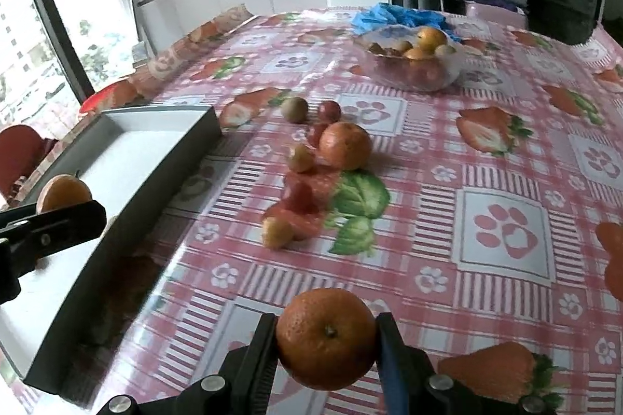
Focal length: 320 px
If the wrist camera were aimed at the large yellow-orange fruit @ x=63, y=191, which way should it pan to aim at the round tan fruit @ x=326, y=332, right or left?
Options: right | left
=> right
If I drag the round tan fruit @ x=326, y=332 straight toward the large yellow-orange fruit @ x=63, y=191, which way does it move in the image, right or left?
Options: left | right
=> left
